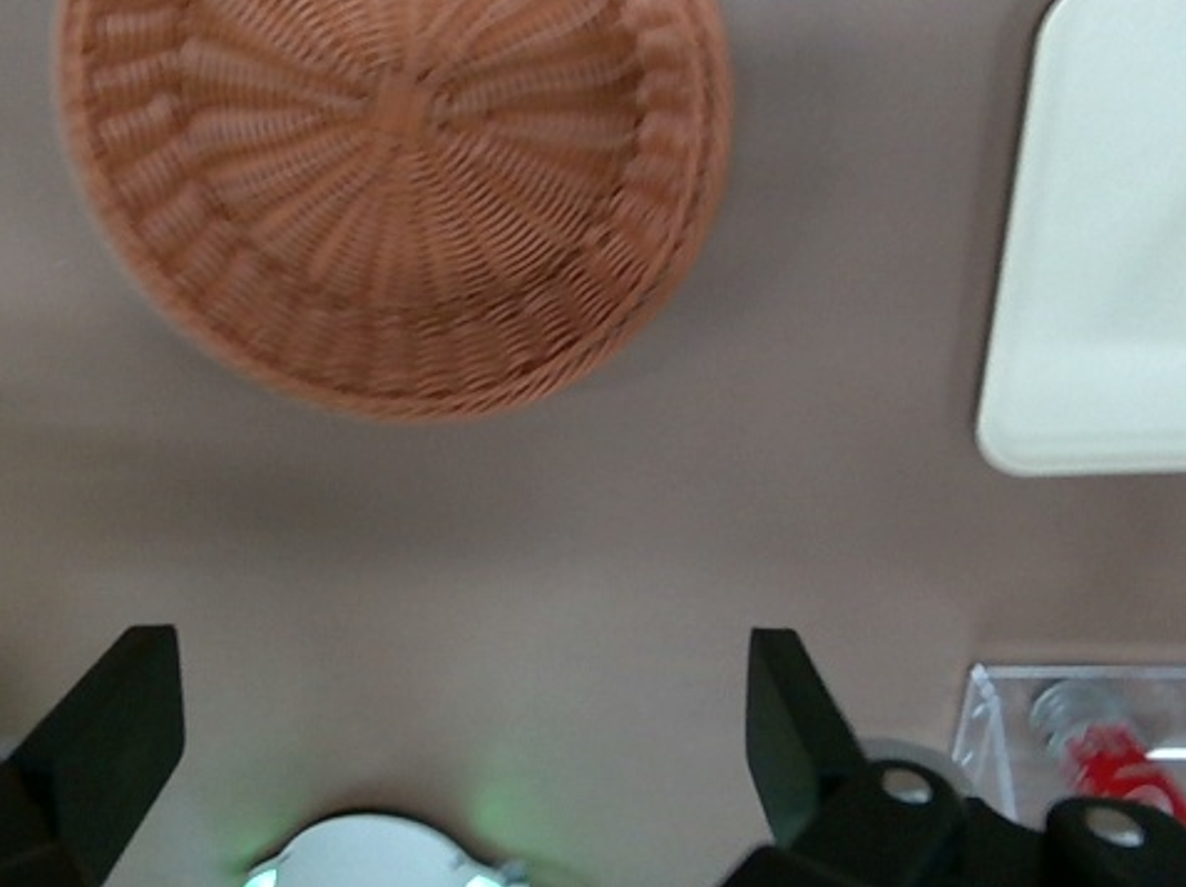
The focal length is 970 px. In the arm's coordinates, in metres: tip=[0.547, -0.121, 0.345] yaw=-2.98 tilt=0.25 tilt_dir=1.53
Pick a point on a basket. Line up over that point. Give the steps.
Basket: at (396, 65)
Going straight down, the gripper lands at: (547, 171)
Gap right in the image: about -0.070 m
Gap up in the image: about 0.051 m
Image right, in the arm's axes = (cos(yaw), sin(yaw)) = (cos(-2.98), sin(-2.98)) = (-0.987, -0.161)
Image up, in the arm's axes = (-sin(yaw), cos(yaw)) = (0.161, -0.987)
Move = gap right * image right + gap up * image up = -0.070 * (-0.987, -0.161) + 0.051 * (0.161, -0.987) = (0.077, -0.039) m
Target = tip + move = (0.547, -0.121) + (0.077, -0.039) = (0.624, -0.160) m
Length of the move = sqrt(0.077^2 + (-0.039)^2) = 0.086 m
Lined up to begin with (within 0.02 m)? 0.086 >= 0.02, so no
